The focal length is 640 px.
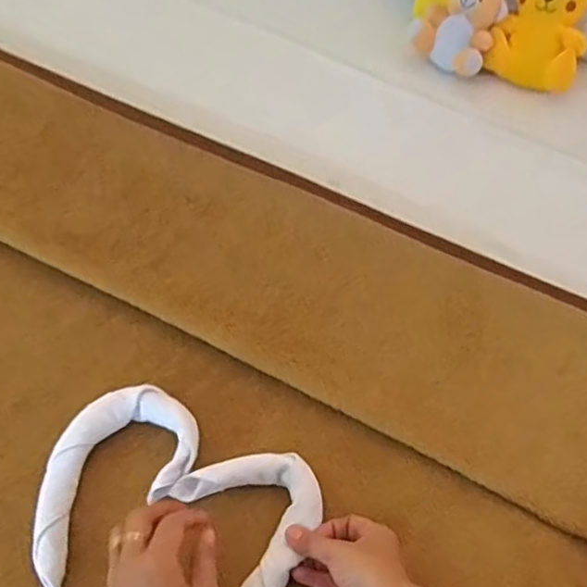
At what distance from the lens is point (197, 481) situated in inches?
22.16

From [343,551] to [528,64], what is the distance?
2.461 ft

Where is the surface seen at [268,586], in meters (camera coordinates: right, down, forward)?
(-0.021, 0.247, 0.508)

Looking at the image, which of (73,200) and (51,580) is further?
(73,200)

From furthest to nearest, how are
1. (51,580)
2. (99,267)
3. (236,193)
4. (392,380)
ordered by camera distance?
(236,193) → (99,267) → (392,380) → (51,580)

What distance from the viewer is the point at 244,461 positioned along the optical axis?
1.881 ft

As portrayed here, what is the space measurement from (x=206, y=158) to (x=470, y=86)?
40.0cm

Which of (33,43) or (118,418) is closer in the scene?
(118,418)

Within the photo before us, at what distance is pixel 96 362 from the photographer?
0.661 m

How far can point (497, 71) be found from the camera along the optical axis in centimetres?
95.2

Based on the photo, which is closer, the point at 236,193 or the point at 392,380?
the point at 392,380

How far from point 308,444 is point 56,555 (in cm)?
24.3

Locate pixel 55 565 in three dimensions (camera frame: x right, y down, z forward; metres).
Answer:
(-0.200, 0.229, 0.520)

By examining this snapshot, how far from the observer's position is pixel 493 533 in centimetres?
54.8

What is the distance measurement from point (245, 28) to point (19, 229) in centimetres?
50.6

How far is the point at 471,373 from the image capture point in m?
0.648

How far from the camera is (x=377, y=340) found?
671 mm

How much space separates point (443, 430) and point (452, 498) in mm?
68

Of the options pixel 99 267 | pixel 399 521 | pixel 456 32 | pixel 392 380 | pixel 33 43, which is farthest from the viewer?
pixel 33 43

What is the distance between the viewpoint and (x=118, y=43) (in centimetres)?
106.8

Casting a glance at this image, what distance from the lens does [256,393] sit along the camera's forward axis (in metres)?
0.638

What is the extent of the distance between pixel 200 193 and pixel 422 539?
472 mm

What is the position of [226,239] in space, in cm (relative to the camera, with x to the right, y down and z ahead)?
(-7.5, -5.7, 75.4)
